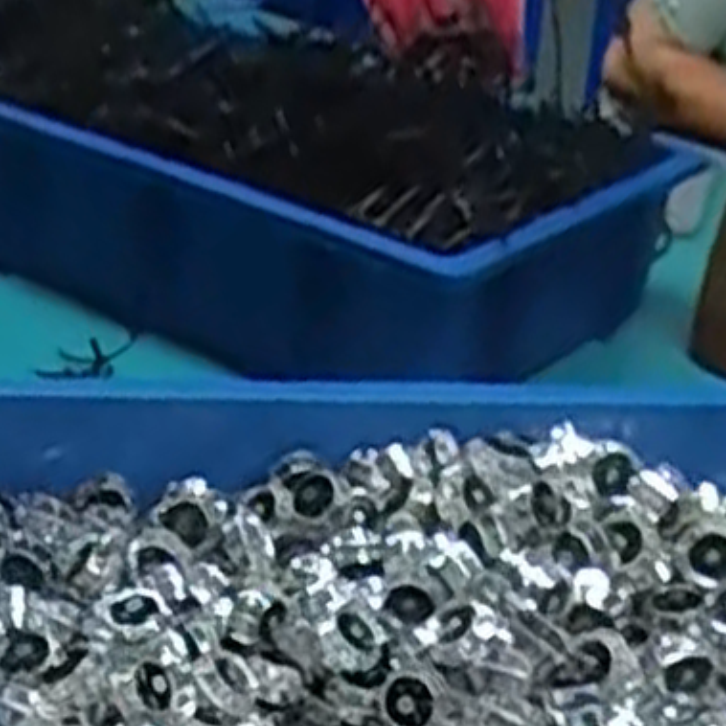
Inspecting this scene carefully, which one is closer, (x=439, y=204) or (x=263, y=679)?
(x=263, y=679)

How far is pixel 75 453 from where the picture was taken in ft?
2.00

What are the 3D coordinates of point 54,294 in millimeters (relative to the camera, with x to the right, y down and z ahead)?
(-249, -55, 1170)

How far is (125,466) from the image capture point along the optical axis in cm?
61.4

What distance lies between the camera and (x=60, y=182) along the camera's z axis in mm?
1004

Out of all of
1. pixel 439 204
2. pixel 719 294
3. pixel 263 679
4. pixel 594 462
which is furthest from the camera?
pixel 719 294

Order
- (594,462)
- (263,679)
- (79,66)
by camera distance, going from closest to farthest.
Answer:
1. (263,679)
2. (594,462)
3. (79,66)

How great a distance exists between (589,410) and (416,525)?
0.393 feet

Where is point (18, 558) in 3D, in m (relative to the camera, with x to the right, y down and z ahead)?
(-0.131, 0.074, 0.538)

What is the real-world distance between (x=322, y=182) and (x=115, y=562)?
51.9cm

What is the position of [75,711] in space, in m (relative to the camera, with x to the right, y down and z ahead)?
(-0.099, 0.120, 0.484)

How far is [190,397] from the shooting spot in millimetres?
623

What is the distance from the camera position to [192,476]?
1.980ft

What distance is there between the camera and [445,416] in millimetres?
615

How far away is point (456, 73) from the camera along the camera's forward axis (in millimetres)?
1027

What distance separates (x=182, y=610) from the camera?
525 mm

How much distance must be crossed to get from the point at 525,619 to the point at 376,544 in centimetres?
7.7

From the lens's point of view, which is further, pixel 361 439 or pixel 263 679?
pixel 361 439

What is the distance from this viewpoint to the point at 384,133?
40.21 inches

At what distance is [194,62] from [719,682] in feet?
2.24

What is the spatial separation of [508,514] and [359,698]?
0.09m

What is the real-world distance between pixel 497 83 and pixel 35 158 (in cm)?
32.0
